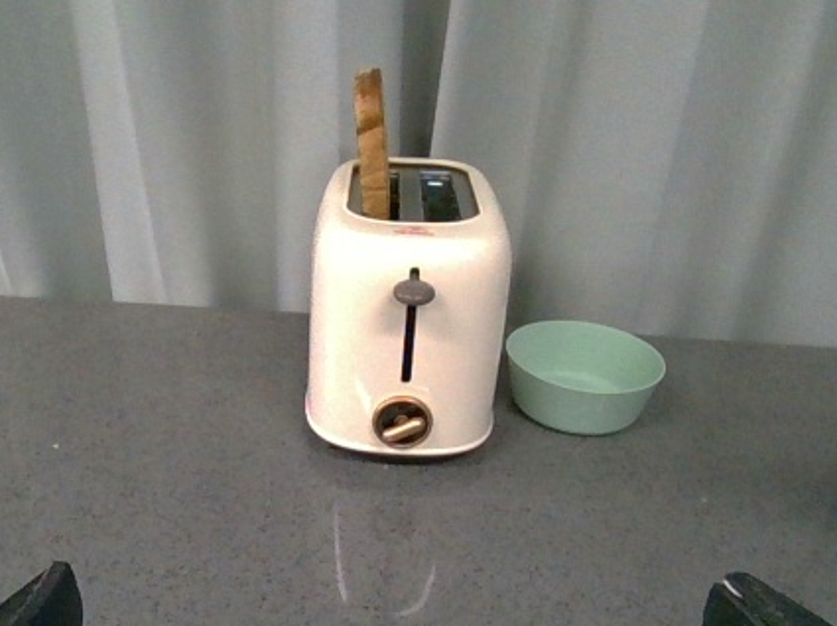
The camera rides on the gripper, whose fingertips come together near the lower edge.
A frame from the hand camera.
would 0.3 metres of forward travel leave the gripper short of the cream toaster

Yes.

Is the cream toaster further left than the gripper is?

No.

